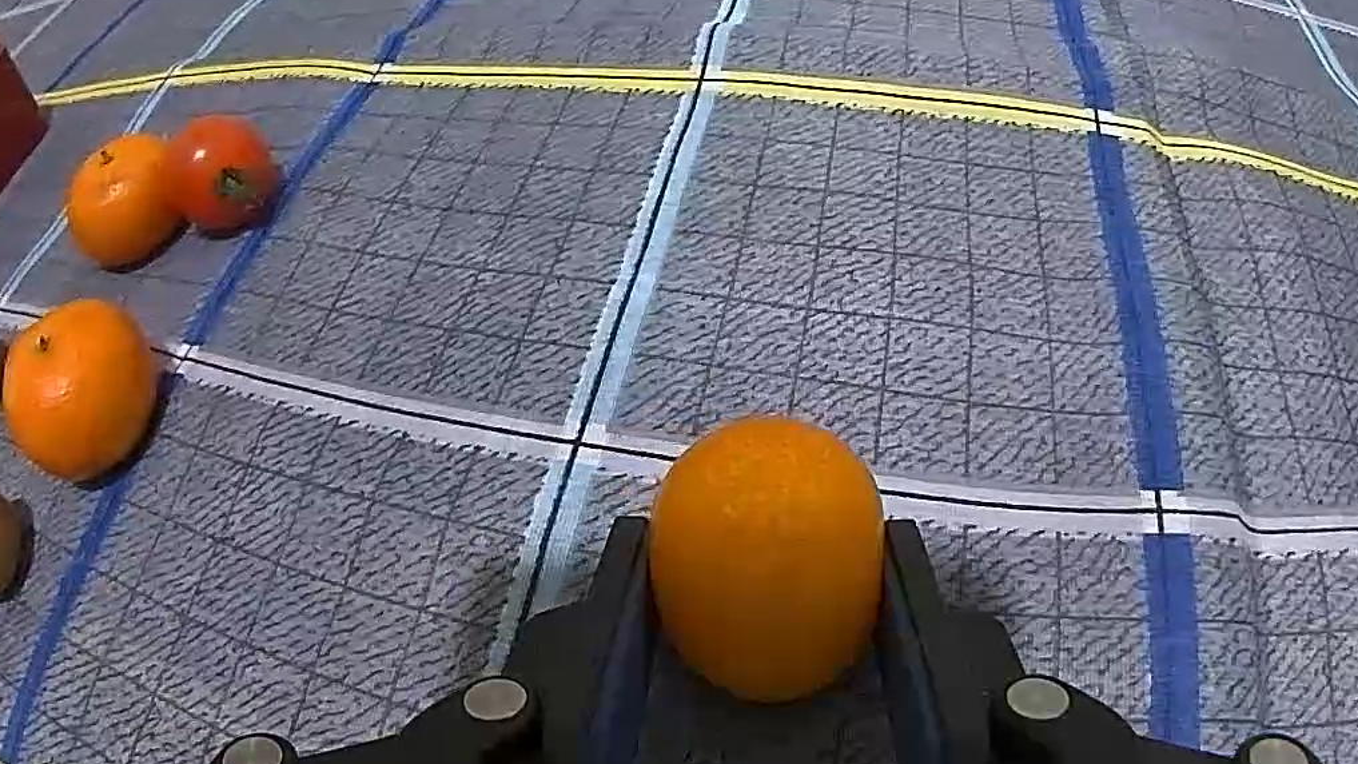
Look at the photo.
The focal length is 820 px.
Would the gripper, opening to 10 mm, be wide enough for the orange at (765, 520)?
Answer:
No
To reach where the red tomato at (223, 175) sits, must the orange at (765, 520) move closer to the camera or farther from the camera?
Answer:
Farther
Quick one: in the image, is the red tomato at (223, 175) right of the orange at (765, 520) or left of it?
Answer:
Left
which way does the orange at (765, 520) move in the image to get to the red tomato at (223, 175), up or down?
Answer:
Up
